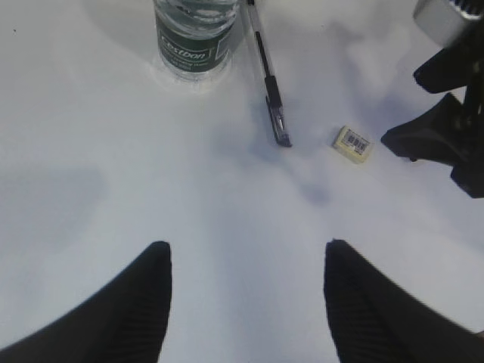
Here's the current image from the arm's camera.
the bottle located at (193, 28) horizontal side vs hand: Left.
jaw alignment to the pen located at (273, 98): Right: 2.5 cm, up: 1.1 cm.
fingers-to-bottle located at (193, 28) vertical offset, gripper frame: Up: 7.1 cm.
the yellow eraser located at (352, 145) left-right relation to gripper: Right.
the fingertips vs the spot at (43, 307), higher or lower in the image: Higher.
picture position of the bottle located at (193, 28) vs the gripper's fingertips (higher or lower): Higher.
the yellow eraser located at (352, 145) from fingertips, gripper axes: Right: 9.7 cm, down: 3.0 cm, forward: 22.8 cm.
